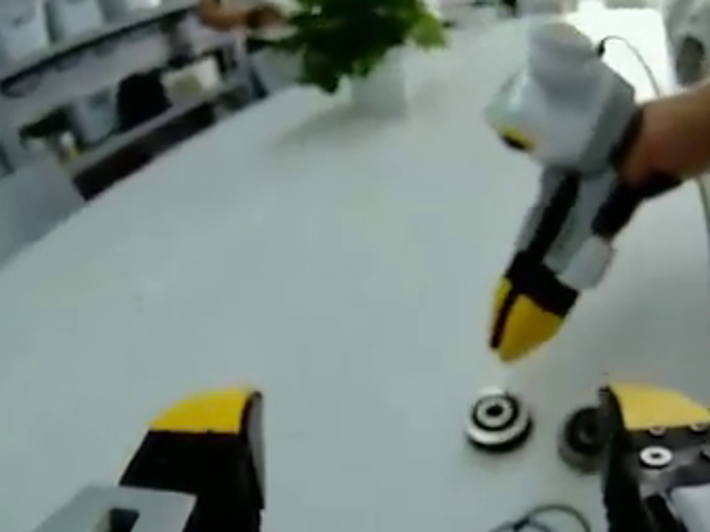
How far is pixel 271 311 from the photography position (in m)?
0.442

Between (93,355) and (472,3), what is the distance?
2082mm

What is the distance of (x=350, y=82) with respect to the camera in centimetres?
88.4

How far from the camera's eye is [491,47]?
1211mm

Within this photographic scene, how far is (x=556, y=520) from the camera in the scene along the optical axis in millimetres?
204

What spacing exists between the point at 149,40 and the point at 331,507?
292.6cm

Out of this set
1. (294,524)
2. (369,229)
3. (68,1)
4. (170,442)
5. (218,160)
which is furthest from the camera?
(68,1)

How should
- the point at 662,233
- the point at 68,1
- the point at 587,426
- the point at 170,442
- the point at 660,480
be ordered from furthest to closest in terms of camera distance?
the point at 68,1 > the point at 662,233 > the point at 587,426 > the point at 170,442 > the point at 660,480

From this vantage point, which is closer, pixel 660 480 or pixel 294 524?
pixel 660 480

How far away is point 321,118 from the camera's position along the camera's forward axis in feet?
3.179

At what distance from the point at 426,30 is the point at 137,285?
2.332 ft

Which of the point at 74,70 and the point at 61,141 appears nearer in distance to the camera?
the point at 61,141

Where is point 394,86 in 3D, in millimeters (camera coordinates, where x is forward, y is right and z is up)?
(859, 77, 366)

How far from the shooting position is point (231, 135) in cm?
107.3

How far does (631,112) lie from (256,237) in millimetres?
474

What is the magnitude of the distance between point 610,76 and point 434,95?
753 millimetres

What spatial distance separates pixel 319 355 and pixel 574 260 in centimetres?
22.6

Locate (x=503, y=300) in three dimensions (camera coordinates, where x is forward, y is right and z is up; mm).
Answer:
(278, 95, -24)

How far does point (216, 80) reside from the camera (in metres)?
2.480

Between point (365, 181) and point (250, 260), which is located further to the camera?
point (365, 181)

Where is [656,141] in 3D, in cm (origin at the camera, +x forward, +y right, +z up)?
(20.5, 17.2, 6.6)

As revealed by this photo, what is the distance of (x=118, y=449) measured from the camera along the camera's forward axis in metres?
0.332

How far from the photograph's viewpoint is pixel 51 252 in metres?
0.771
